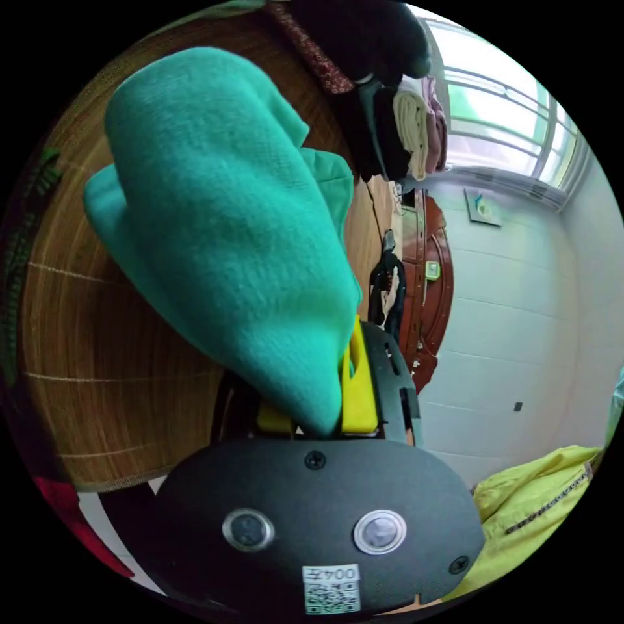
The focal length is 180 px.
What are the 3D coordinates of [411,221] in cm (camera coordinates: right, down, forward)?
(135.9, -138.0, 217.0)

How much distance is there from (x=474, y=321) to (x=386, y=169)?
2.380 m

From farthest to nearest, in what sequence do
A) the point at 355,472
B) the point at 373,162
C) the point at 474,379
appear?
the point at 474,379, the point at 373,162, the point at 355,472

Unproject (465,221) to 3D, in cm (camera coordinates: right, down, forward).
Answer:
(234.3, -152.0, 205.4)

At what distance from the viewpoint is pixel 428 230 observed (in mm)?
2190

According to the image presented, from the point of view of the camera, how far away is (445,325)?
2032 millimetres

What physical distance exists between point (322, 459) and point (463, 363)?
271.1 centimetres

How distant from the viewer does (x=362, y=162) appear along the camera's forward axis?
1.741 feet

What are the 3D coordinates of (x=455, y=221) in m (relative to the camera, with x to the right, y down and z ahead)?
(2.164, -1.512, 2.104)

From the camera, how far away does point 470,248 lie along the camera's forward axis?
2.006 metres

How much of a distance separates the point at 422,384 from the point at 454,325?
0.867 meters

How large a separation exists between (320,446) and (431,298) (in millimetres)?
2571

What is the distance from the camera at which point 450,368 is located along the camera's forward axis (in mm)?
1949

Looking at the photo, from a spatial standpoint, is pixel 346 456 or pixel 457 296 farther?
pixel 457 296

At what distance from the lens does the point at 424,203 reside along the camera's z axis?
2.194 m

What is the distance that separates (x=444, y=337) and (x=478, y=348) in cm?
53.6

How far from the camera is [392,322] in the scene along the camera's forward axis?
1418 mm

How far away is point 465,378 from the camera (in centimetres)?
184.4

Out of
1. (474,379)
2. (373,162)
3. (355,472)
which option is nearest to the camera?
(355,472)

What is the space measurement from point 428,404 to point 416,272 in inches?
67.93

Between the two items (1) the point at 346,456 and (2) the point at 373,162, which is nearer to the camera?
(1) the point at 346,456

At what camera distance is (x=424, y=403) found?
6.595ft
